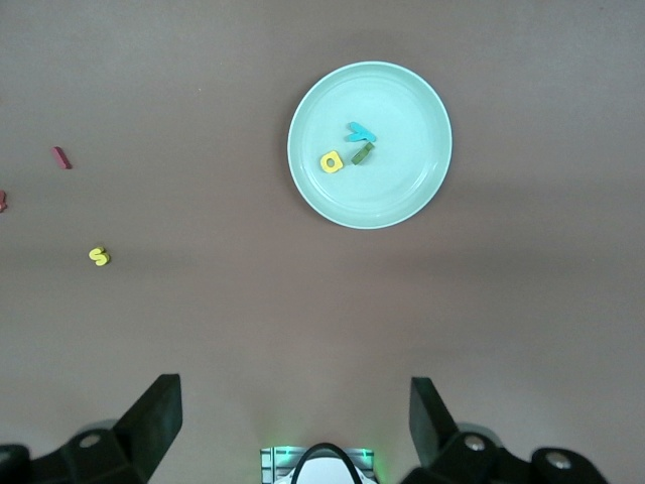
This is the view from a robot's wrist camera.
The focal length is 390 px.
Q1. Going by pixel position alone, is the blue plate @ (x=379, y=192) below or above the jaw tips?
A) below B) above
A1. B) above

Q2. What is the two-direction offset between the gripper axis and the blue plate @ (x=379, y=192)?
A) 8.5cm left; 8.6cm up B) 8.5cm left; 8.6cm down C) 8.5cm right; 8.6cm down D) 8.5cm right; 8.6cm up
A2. D) 8.5cm right; 8.6cm up

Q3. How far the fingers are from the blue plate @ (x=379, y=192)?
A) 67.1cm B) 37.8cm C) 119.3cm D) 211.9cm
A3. B) 37.8cm

